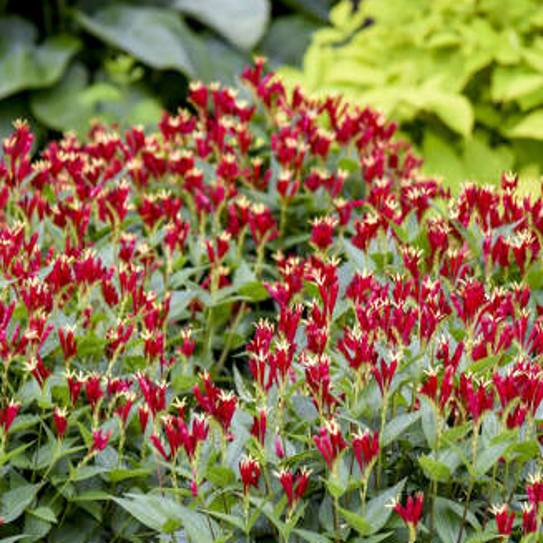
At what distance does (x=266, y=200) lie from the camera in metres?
7.15

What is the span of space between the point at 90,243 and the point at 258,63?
4.32ft

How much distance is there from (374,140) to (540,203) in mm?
1676

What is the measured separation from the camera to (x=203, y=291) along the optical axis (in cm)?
618

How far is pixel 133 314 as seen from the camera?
5.73 metres

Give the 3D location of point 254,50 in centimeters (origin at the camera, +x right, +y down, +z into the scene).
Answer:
(-9, -113, 1346)

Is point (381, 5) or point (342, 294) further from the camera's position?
point (381, 5)

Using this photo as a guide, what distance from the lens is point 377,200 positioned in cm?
664

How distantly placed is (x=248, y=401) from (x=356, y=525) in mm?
867

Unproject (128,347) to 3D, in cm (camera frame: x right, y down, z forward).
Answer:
(-30, 16, 547)

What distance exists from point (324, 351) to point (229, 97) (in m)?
2.51

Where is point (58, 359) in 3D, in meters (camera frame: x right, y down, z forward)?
(-0.45, 0.19, 5.54)

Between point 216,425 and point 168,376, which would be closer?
point 216,425

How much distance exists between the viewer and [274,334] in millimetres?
6517

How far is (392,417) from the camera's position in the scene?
5.01 meters

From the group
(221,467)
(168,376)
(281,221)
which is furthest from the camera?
(281,221)

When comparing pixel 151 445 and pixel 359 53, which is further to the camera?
pixel 359 53

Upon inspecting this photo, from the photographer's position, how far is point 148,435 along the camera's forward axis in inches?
203

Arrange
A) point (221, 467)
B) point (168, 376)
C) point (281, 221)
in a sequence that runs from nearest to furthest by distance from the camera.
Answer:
point (221, 467) → point (168, 376) → point (281, 221)

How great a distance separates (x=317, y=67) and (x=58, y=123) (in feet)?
5.54

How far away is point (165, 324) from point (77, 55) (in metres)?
7.89

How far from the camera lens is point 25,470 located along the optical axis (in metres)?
5.51

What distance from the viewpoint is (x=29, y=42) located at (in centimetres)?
1271
